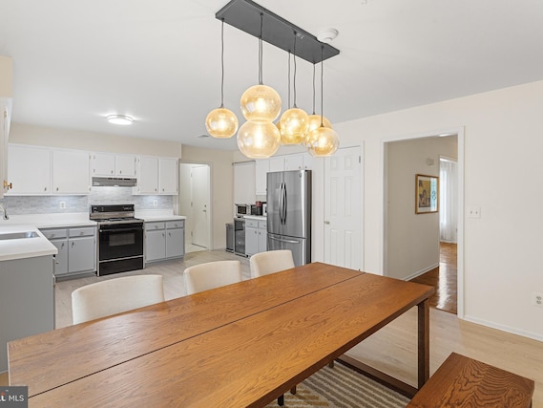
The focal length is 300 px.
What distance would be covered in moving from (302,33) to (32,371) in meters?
2.17

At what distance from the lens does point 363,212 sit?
13.4 feet

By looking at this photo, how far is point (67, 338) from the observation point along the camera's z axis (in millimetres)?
1219

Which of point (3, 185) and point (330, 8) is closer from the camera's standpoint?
point (330, 8)

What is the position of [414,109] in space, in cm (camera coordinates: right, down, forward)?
(171, -113, 358)

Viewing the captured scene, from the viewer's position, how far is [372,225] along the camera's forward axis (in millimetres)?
3987

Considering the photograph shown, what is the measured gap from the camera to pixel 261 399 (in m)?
0.90

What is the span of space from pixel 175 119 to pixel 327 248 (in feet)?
9.61

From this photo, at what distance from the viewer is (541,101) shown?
275 cm

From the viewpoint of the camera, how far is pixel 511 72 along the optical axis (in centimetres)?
257

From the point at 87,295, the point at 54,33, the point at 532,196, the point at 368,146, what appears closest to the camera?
the point at 87,295

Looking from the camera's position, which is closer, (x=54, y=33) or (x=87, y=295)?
(x=87, y=295)

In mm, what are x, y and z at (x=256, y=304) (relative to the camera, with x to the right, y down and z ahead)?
(-86, 560, 1656)

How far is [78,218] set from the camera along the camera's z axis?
4999mm

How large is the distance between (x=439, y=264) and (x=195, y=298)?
5.39 m

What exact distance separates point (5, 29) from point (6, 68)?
50cm

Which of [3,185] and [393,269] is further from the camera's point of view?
[393,269]

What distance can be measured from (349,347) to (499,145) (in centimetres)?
285

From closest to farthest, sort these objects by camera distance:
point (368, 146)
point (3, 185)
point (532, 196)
point (3, 185)
point (532, 196)
point (368, 146)

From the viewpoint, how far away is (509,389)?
4.56ft

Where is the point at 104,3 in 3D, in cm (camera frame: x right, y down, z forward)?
(-93, -112, 164)

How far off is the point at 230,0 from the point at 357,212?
10.4 ft

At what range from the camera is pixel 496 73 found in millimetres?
2586
